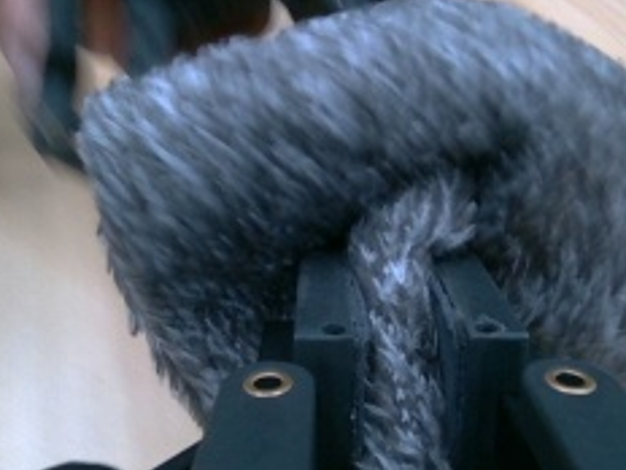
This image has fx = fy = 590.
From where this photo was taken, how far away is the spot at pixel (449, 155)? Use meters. 0.089 meters
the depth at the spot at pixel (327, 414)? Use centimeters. 7.4 centimeters
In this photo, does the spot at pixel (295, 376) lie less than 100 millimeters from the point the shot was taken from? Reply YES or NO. YES
